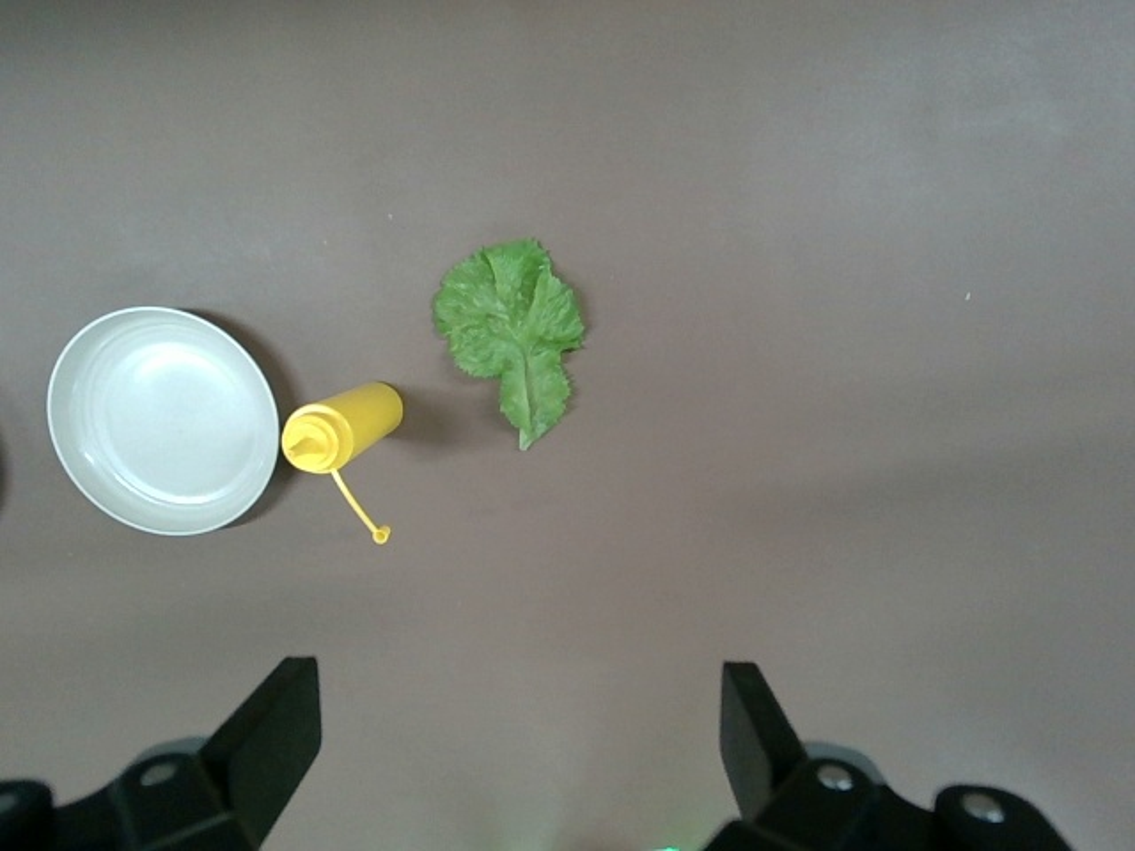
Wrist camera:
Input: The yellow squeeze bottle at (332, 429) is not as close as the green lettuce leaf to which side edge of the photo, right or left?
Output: right
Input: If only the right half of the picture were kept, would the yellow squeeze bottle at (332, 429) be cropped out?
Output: yes
